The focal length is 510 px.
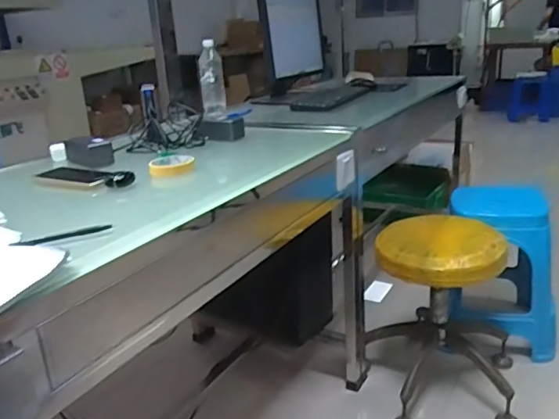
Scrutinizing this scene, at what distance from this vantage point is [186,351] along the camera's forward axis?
1.595m

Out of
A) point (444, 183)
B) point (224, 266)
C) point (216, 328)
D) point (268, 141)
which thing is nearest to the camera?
point (224, 266)

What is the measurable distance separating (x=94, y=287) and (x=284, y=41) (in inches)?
44.97

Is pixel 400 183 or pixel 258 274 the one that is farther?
pixel 400 183

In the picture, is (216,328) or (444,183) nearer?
(216,328)

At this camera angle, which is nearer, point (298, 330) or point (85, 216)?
point (85, 216)

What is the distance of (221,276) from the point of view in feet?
2.704

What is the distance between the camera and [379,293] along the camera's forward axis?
7.550 feet

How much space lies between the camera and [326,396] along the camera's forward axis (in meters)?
1.354

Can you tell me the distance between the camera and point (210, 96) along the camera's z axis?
1.489 meters

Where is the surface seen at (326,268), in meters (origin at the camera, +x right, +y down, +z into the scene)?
(0.128, 0.162, 1.408)

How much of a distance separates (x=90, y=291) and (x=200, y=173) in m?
0.839

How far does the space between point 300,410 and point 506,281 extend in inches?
32.68

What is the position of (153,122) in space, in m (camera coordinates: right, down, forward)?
(-0.274, -0.190, 1.117)

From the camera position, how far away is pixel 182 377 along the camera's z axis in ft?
5.191

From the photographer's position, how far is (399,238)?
1.267m

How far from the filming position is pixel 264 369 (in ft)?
4.454

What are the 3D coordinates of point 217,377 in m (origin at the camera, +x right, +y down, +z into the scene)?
(-0.158, 0.430, 1.307)

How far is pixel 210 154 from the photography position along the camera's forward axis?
140.7cm

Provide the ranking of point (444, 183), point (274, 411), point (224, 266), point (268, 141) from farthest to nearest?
point (444, 183)
point (268, 141)
point (274, 411)
point (224, 266)

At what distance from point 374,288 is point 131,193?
1671 millimetres

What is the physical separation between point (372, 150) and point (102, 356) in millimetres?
883

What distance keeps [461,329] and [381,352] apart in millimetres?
310
